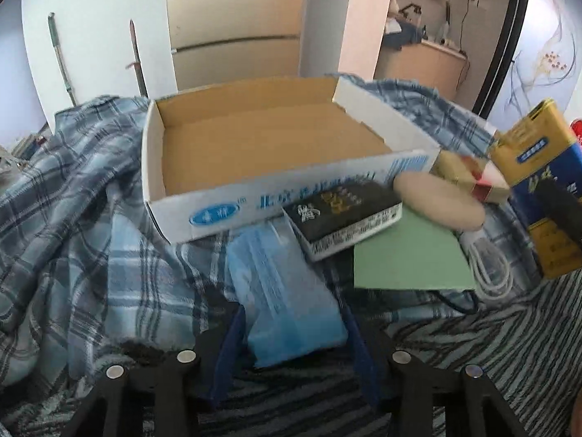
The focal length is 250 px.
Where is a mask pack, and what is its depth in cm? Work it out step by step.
Location: (284, 290)
Edge pixels: (239, 302), (319, 278)
Apparent size = √((319 - 239)² + (302 - 278)²) = 84 px
True size ≈ 3.9 cm
Depth = focal length × true size / apparent size = 250 × 3.9 / 84 = 11.6 cm
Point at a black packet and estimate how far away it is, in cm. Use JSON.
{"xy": [344, 216], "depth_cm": 13.5}
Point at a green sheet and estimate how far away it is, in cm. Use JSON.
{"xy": [409, 262], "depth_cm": 12.8}
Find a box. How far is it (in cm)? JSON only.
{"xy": [253, 208], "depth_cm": 15.8}
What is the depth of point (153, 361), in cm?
9.4
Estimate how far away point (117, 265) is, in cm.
13.6
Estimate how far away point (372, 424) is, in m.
0.08
